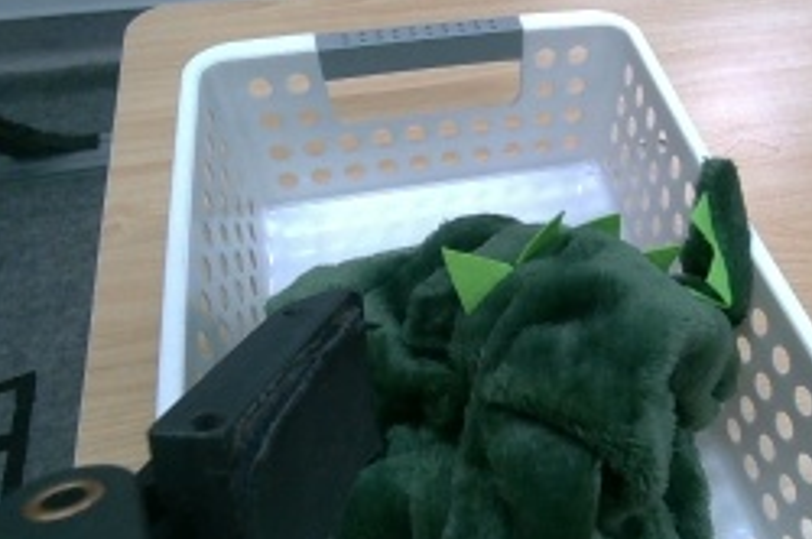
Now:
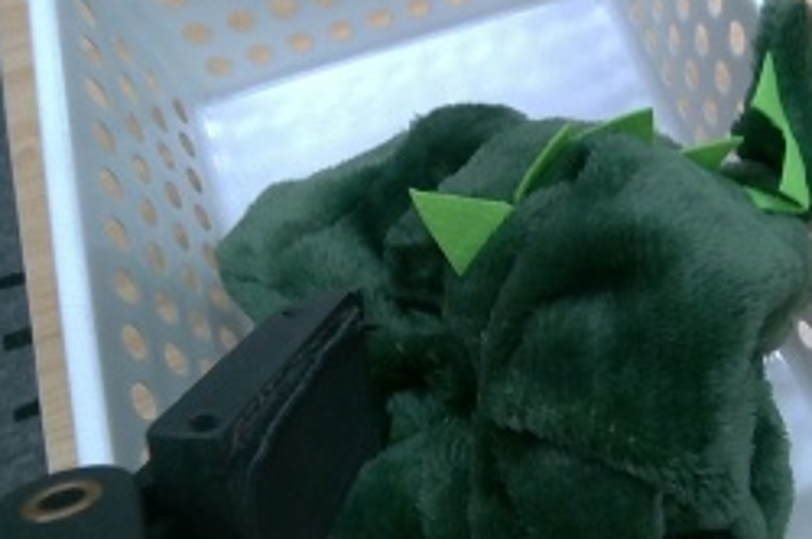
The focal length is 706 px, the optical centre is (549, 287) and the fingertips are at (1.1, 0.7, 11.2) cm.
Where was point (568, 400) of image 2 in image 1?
[541, 381]
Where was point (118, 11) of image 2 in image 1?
[230, 127]
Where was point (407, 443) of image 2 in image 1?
[402, 455]
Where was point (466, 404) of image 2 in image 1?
[454, 427]
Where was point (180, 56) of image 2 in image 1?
[262, 167]
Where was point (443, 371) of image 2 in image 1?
[440, 400]
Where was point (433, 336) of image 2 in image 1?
[436, 373]
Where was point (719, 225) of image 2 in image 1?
[658, 284]
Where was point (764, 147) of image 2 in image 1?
[699, 260]
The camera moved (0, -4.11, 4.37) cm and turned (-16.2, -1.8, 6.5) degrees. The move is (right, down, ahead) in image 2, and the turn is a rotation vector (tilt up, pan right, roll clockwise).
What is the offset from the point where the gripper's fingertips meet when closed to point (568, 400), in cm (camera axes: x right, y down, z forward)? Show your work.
Match in image 1: (541, 381)
Lens distortion: small
Corrected for the turn = (541, 381) rotated by (16.2, 1.8, -6.5) degrees = (563, 179)
Disparity in y = 179 − 400 = -221 px
Pixels from centre = 179 − 287 = -108 px
Depth = (focal length × move down − pixels from centre × move ahead) ÷ disparity = (706 × (-4.11) − (-108) × 4.37) ÷ (-221) = (-2901.66 − (-471.96)) ÷ (-221) = -2429.7 ÷ (-221) = 11.0 cm
Right of the camera = (x − centre x) × depth ÷ focal length = (568 − 549) × 11.0 ÷ 706 = 0.3 cm
Down from the camera = (y − centre y) × depth ÷ focal length = (400 − 287) × 11.0 ÷ 706 = 1.8 cm
Offset = (right, down, depth) − fingertips = (0.3, 1.8, 11.0) − (1.1, 0.7, 11.2) = (-0.8, 1.1, -0.2) cm
Between the fingers? yes
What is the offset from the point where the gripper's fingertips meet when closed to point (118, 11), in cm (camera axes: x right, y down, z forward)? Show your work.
Match in image 1: (230, 127)
Lens distortion: small
Corrected for the turn = (230, 127) rotated by (16.2, 1.8, -6.5) degrees = (195, -57)
Disparity in x = 195 − 118 = 77 px
Pixels from centre = 195 − 549 = -354 px
Depth = (focal length × move right − pixels from centre × move ahead) ÷ disparity = (706 × 0 − (-354) × 4.37) ÷ 77 = (0 − (-1546.98)) ÷ 77 = 1546.98 ÷ 77 = 20.1 cm
Right of the camera ≈ -12.4 cm
Down from the camera ≈ -8.0 cm
Offset = (right, down, depth) − fingertips = (-12.4, -8.0, 20.1) − (1.1, 0.7, 11.2) = (-13.5, -8.7, 8.9) cm
Between the fingers? no
